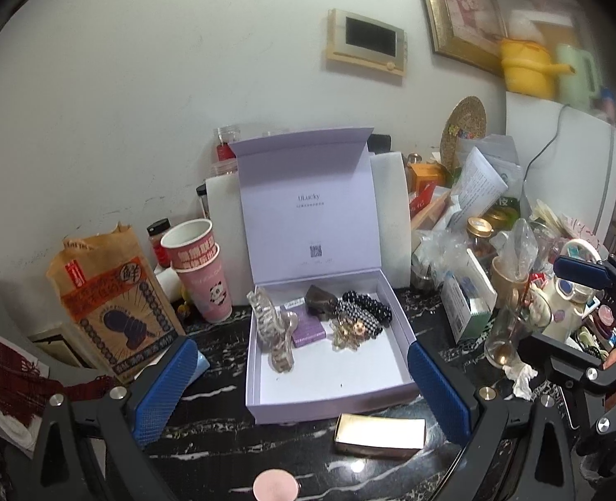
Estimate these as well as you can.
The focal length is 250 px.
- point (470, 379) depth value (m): 0.29
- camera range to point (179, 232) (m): 0.39
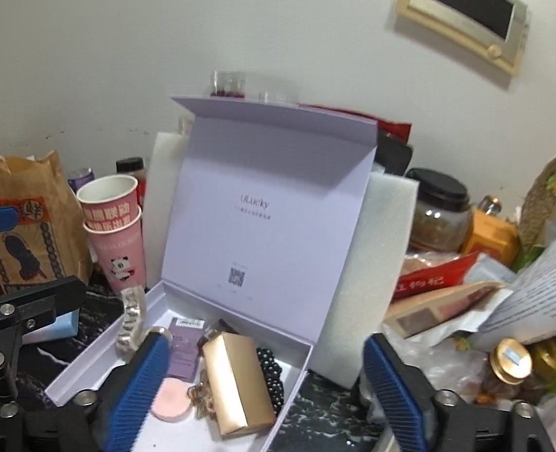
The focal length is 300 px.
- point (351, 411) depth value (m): 0.30
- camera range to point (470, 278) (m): 0.37
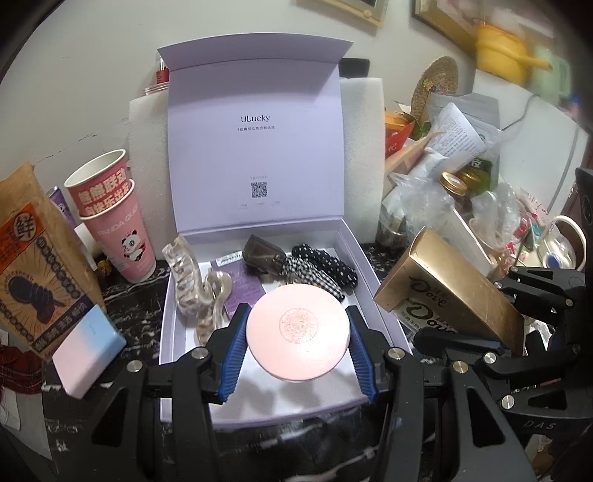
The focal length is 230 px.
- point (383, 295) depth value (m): 0.12
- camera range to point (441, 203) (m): 0.26
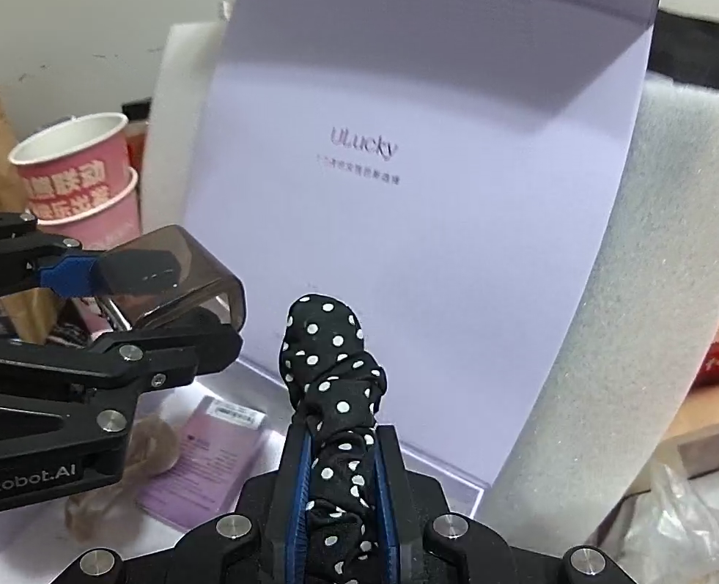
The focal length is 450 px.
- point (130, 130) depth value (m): 0.44
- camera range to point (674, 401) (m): 0.14
